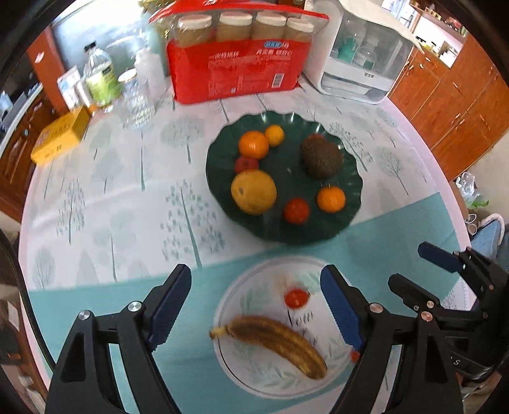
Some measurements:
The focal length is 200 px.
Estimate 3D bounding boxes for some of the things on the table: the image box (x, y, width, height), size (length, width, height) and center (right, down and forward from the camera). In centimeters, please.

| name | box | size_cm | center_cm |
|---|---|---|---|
| brown banana | [209, 316, 118, 63] | [14.9, 5.4, 3.4] | [2.6, 15.7, 18.3] |

